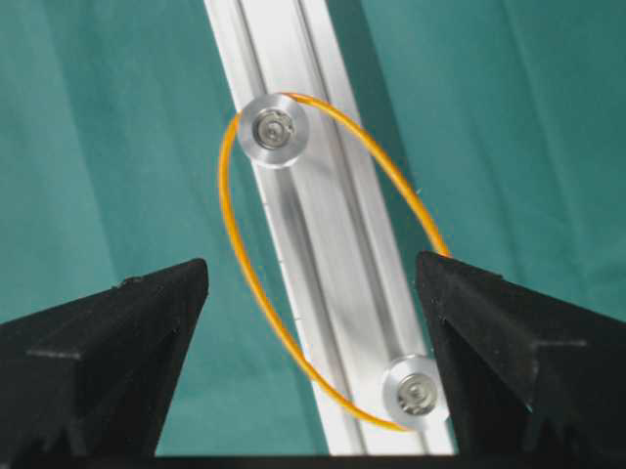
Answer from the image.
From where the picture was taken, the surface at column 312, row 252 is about 0.318 m away.
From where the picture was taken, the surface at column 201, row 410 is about 0.342 m away.
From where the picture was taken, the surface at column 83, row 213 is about 0.344 m away.
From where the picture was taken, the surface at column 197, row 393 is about 0.342 m away.
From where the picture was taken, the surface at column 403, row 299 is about 0.317 m away.
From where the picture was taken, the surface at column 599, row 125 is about 0.349 m away.
